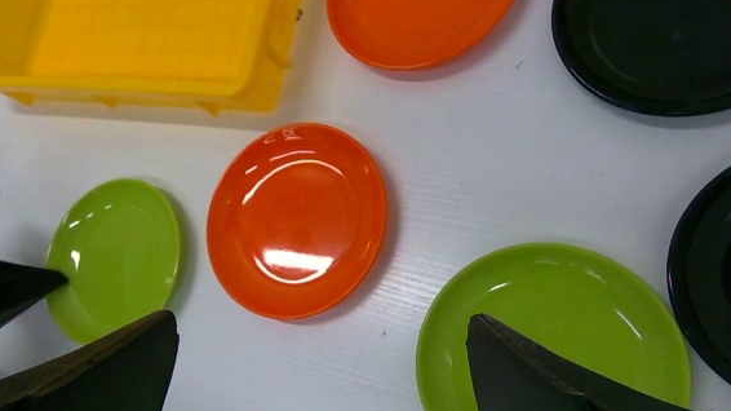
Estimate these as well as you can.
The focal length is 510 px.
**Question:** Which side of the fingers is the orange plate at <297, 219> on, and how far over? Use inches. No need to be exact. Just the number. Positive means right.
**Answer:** -1

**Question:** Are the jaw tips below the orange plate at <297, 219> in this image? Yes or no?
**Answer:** Yes

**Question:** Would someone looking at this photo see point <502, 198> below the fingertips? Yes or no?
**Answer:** No

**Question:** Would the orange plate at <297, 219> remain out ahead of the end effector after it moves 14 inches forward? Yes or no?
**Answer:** No

